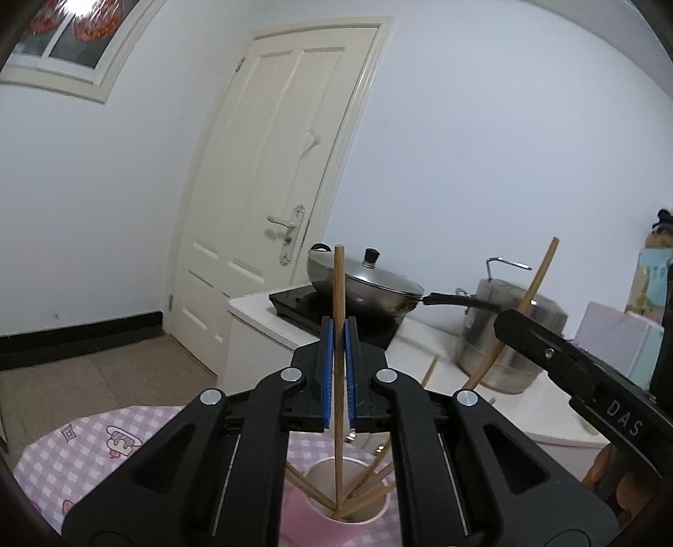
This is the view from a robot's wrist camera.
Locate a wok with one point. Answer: (370, 282)
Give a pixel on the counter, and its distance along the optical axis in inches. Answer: (253, 309), 22 inches
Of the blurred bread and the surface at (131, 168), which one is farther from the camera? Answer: I don't see the blurred bread anywhere in the frame.
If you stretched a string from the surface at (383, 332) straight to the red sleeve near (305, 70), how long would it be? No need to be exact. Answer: This photo doesn't show any red sleeve.
